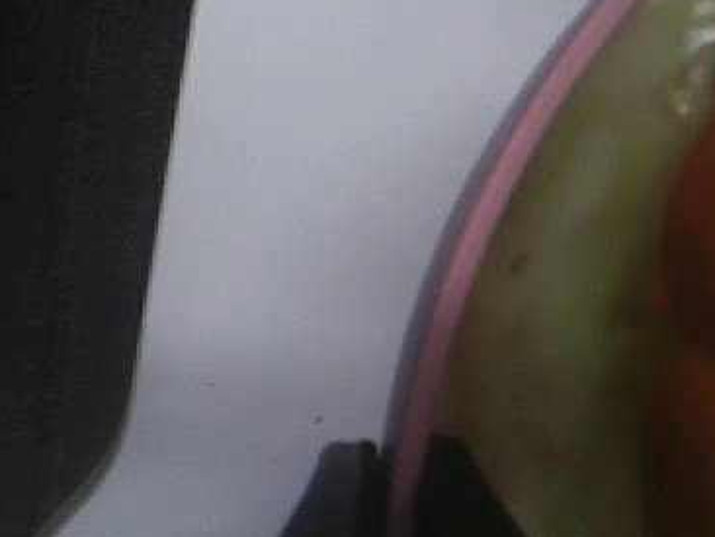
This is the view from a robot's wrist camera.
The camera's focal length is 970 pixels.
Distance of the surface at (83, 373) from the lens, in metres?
Depth: 1.201 metres.
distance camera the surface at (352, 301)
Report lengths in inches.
Looks like 10.8 inches.
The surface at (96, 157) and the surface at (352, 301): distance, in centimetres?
95.6 centimetres or so.
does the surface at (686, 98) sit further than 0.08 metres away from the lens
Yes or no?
yes
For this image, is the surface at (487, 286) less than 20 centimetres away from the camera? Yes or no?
yes
